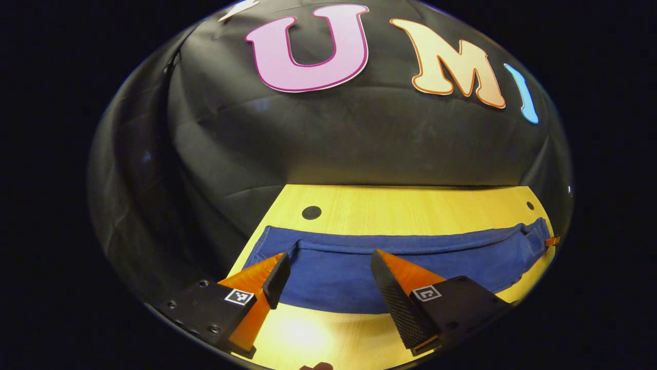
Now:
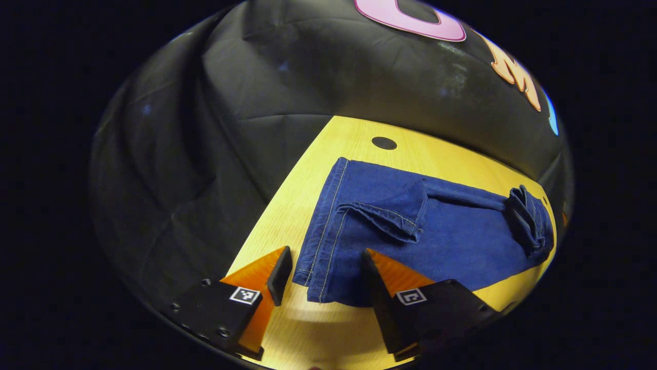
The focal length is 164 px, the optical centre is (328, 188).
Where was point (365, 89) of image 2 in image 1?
[296, 162]
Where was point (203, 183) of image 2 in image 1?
[208, 243]
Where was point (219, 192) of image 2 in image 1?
[221, 248]
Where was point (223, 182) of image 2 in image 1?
[222, 240]
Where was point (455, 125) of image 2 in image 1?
[386, 170]
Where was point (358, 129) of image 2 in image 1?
[299, 197]
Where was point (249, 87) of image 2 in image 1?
[219, 169]
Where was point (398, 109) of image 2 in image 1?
[328, 172]
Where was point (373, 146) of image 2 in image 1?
[304, 216]
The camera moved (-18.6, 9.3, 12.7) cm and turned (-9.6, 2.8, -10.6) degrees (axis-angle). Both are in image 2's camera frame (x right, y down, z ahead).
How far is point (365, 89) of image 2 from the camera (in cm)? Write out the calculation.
In image 1: (296, 162)
Lens distortion: too large to triangulate
Depth by eye ≈ 33.4 cm
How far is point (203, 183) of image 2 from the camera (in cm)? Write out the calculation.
In image 1: (208, 243)
Lens distortion: too large to triangulate
Depth by eye ≈ 40.4 cm
